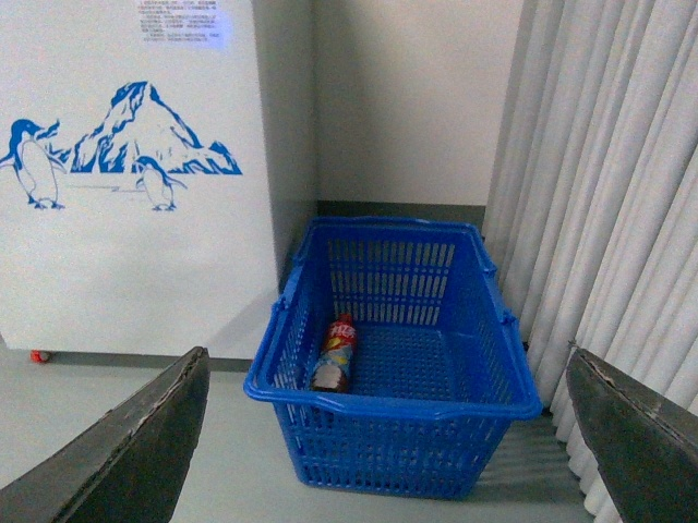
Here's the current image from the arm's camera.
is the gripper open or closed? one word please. open
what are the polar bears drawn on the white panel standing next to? they're penguins, by a mountain
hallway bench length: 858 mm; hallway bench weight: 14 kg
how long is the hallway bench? the hallway bench is 858 mm long.
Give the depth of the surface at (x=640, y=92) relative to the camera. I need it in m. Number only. 0.46
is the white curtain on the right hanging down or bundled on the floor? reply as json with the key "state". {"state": "hanging down"}
